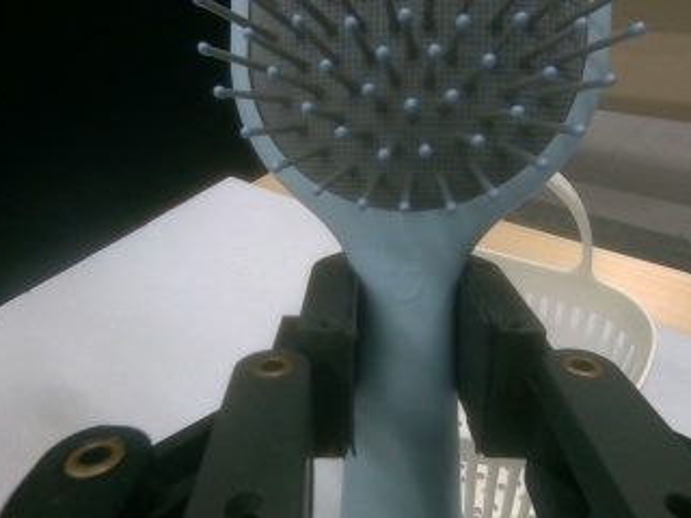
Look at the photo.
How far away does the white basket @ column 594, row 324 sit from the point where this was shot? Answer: 0.231 meters
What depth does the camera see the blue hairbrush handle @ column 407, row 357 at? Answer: 0.090 meters
